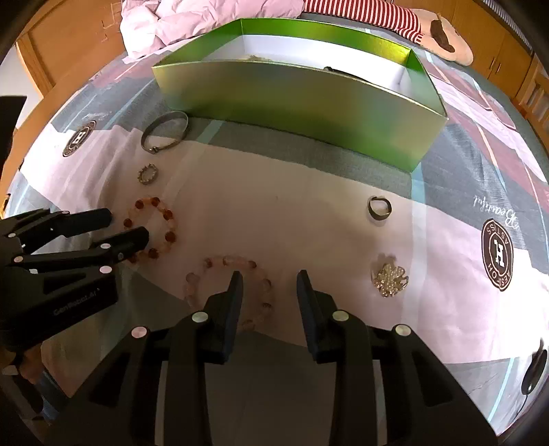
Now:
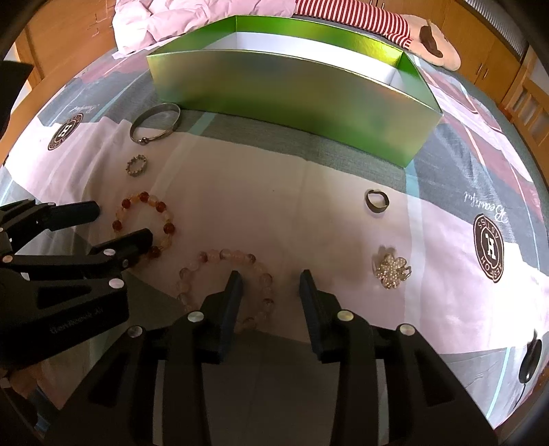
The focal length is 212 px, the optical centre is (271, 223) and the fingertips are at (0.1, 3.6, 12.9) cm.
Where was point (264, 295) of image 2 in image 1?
[263, 299]
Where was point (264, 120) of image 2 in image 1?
[270, 127]
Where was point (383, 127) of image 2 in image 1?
[389, 133]
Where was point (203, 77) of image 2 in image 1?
[209, 86]
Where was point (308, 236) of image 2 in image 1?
[308, 244]
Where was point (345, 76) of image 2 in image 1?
[349, 83]
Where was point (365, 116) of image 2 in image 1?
[370, 122]
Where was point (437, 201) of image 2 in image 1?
[444, 207]
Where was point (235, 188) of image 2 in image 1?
[239, 197]
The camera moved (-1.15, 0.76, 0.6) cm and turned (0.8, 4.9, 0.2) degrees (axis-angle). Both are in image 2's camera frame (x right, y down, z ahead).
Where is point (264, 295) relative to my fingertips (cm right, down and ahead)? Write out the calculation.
Same point in image 1: (263, 299)
Lens distortion: small
Corrected for the turn = (263, 299) rotated by (-0.8, -4.9, -0.2) degrees = (245, 303)
Parallax in x = 245 − 264 = -19 px
Pixels from centre = 245 − 271 = -26 px
Depth = (focal length × move right − pixels from centre × move ahead) ÷ parallax = (212 × (-1.15) − (-26) × 0.6) ÷ (-19) = (-243.8 − (-15.6)) ÷ (-19) = -228.2 ÷ (-19) = 12.0 cm
Right of the camera = (x − centre x) × depth ÷ focal length = (264 − 271) × 12.0 ÷ 212 = -0.4 cm
Down from the camera = (y − centre y) × depth ÷ focal length = (295 − 223) × 12.0 ÷ 212 = 4.1 cm
From the fingertips = (right, down, depth) − fingertips = (-0.4, 4.1, 12.0) − (0.1, 3.6, 12.9) = (-0.5, 0.5, -0.9) cm
Would closing now pinch that exact spot? yes
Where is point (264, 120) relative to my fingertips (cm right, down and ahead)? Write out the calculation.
Same point in image 1: (270, 127)
Lens distortion: small
Corrected for the turn = (270, 127) rotated by (-0.8, -4.9, -0.2) degrees = (252, 130)
Parallax in x = 252 − 264 = -12 px
Pixels from centre = 252 − 271 = -19 px
Depth = (focal length × move right − pixels from centre × move ahead) ÷ parallax = (212 × (-1.15) − (-19) × 0.6) ÷ (-12) = (-243.8 − (-11.4)) ÷ (-12) = -232.4 ÷ (-12) = 19.4 cm
Right of the camera ≈ -0.7 cm
Down from the camera ≈ -10.3 cm
From the fingertips = (right, down, depth) − fingertips = (-0.7, -10.3, 19.4) − (0.1, 3.6, 12.9) = (-0.8, -13.9, 6.5) cm
Would closing now pinch that exact spot? no
